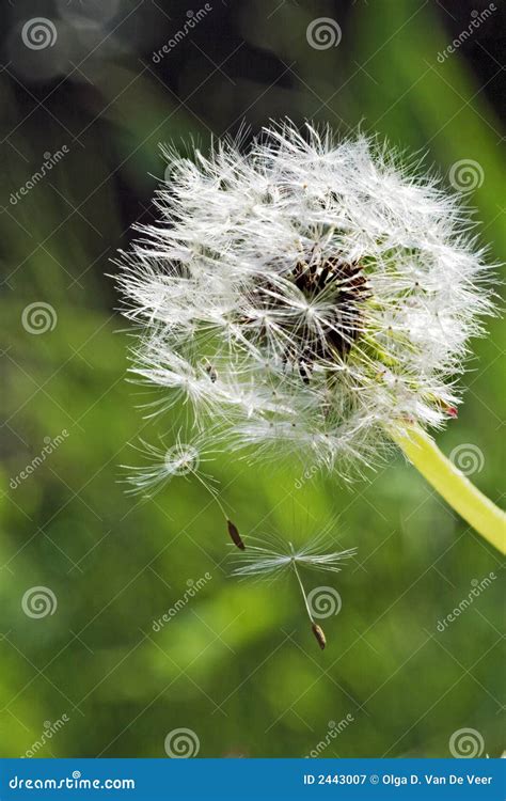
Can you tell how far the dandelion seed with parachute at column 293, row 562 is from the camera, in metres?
0.186 metres
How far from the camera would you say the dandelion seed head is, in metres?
0.145 metres
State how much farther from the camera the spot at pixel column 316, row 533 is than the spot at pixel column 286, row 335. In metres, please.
0.046 metres
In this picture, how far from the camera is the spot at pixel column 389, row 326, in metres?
0.148 metres
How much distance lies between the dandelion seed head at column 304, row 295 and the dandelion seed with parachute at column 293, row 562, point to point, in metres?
0.051 metres
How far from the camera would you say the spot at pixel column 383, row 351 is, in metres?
0.148 metres
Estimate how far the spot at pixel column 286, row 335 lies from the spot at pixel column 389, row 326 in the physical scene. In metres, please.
0.011 metres
